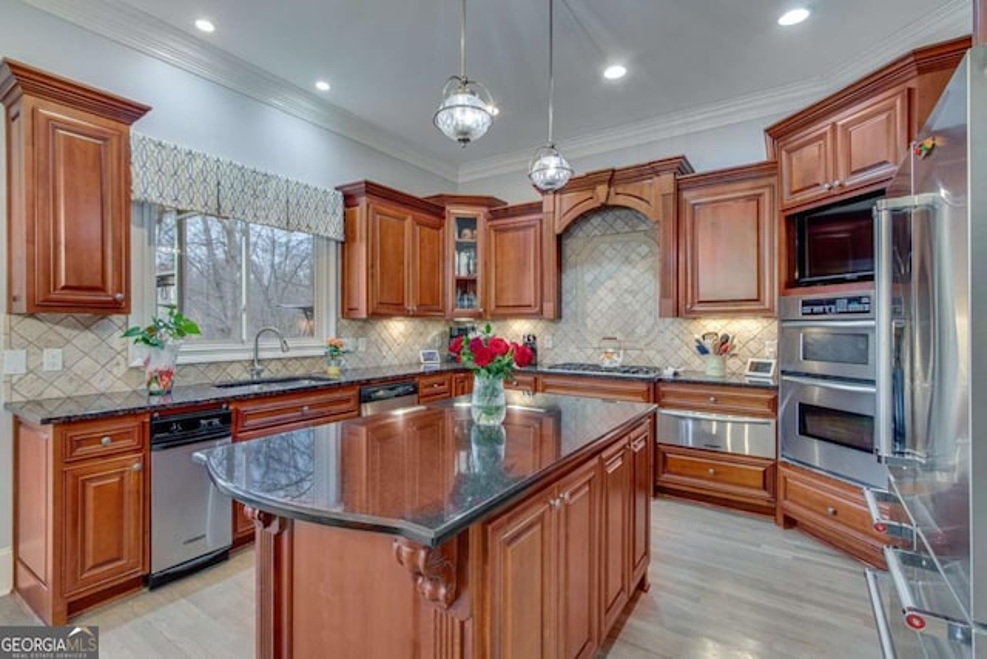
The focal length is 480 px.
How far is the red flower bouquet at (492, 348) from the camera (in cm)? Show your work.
Edges: (448, 348), (535, 358)
Physical size ≈ 35.2 cm
Size in pixels = √((535 - 448)² + (358 - 348)²) = 88 px
Distance from the camera = focal length · physical size / size in pixels = 480 · 35.2 / 88 = 192.0 cm
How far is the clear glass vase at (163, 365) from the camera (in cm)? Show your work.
Edges: (167, 342), (163, 395)
Physical size ≈ 31.2 cm
Size in pixels = √((167 - 163)² + (395 - 342)²) = 53 px
Distance from the camera = focal length · physical size / size in pixels = 480 · 31.2 / 53 = 282.6 cm
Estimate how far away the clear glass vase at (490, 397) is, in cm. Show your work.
Edges: (488, 375), (488, 426)
Physical size ≈ 21.8 cm
Size in pixels = 426 - 375 = 51 px
Distance from the camera = focal length · physical size / size in pixels = 480 · 21.8 / 51 = 205.2 cm
